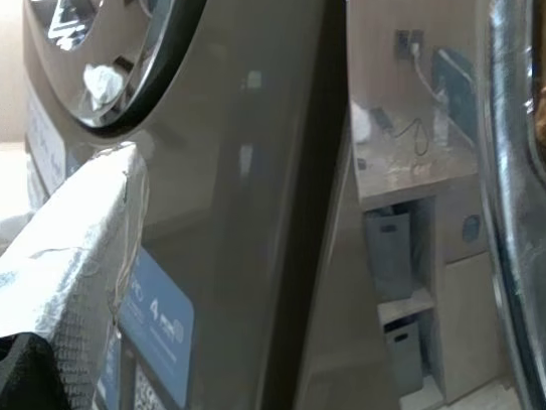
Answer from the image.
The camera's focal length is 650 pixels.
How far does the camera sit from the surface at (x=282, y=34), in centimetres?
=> 34.2
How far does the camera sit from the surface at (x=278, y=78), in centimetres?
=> 35.1
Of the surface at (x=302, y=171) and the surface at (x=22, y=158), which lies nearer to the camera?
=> surface at (x=302, y=171)
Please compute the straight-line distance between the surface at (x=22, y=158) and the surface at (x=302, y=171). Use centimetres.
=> 119.7
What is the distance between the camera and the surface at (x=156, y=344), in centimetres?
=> 50.6
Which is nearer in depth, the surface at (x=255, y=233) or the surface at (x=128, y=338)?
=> surface at (x=255, y=233)
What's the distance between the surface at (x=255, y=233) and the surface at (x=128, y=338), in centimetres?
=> 22.7
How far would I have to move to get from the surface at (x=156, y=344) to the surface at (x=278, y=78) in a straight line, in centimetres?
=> 24.8
